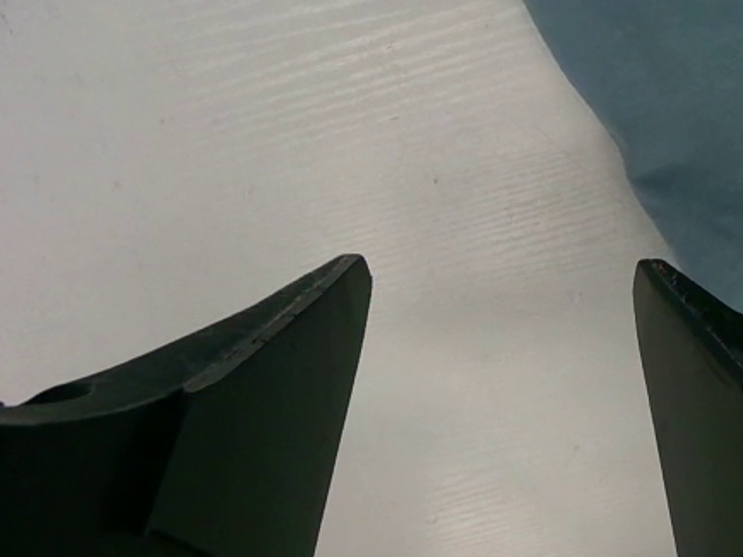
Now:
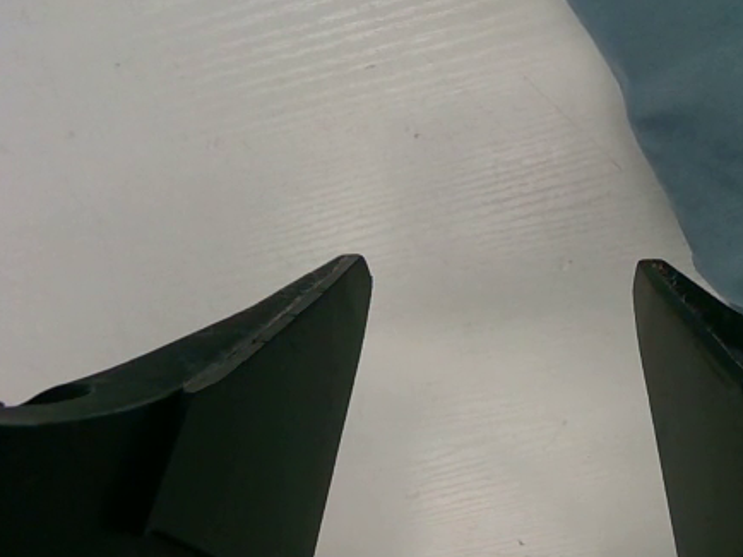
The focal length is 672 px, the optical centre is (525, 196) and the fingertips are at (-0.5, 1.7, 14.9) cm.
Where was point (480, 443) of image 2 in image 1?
[496, 468]
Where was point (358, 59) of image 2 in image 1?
[383, 112]
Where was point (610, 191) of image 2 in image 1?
[616, 228]
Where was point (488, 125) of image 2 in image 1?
[502, 170]
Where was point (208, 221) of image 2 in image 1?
[241, 263]
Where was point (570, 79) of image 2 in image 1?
[576, 132]
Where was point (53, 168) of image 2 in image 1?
[100, 217]
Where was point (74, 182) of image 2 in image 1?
[118, 229]
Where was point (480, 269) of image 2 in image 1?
[495, 303]
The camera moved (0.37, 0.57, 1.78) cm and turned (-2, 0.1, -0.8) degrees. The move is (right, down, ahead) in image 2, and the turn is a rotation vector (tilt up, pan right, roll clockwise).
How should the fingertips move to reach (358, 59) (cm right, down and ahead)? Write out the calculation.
Match in image 1: (383, 112)
Lens distortion: small
Without the rotation = (383, 112) rotated by (2, -0.1, 0.8) degrees = (382, 86)
Shift in y = 86 - 59 = 27 px
Pixels from centre = 86 - 196 = -110 px
Depth = (focal length · move down - pixels from centre · move ahead) / shift = (672 · 0.57 - (-110) · 1.78) / 27 = (383.04 - (-195.8)) / 27 = 578.84 / 27 = 21.4 cm
Right of the camera = (x - centre x) · depth / focal length = (358 - 525) · 21.4 / 672 = -5.3 cm
Down from the camera = (y - centre y) · depth / focal length = (59 - 196) · 21.4 / 672 = -4.4 cm
Offset = (right, down, depth) - fingertips = (-5.3, -4.4, 21.4) - (-0.5, 1.7, 14.9) = (-4.8, -6.1, 6.5) cm
Between the fingers? no
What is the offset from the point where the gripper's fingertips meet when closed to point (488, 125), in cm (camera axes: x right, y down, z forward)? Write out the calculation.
Match in image 1: (502, 170)
Lens distortion: small
Without the rotation = (502, 170) rotated by (2, -0.1, 0.8) degrees = (501, 146)
Shift in y = 146 - 125 = 21 px
Pixels from centre = 146 - 196 = -50 px
Depth = (focal length · move down - pixels from centre · move ahead) / shift = (672 · 0.57 - (-50) · 1.78) / 21 = (383.04 - (-89)) / 21 = 472.04 / 21 = 22.5 cm
Right of the camera = (x - centre x) · depth / focal length = (488 - 525) · 22.5 / 672 = -1.2 cm
Down from the camera = (y - centre y) · depth / focal length = (125 - 196) · 22.5 / 672 = -2.4 cm
Offset = (right, down, depth) - fingertips = (-1.2, -2.4, 22.5) - (-0.5, 1.7, 14.9) = (-0.7, -4.1, 7.6) cm
Between the fingers? no
